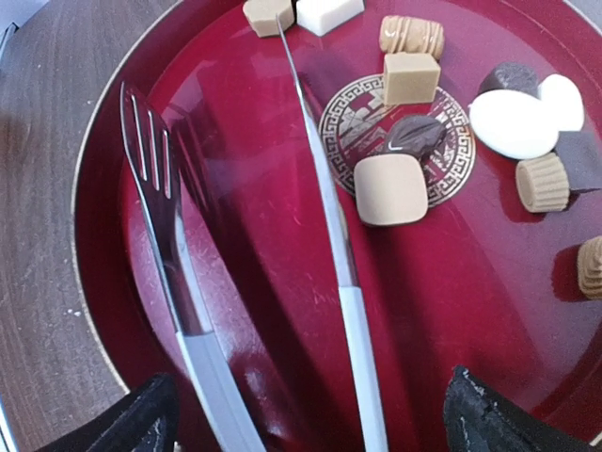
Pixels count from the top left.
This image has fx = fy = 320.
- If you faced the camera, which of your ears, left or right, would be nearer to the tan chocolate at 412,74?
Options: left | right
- left
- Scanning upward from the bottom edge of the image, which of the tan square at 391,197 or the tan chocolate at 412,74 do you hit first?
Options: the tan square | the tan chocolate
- the tan square
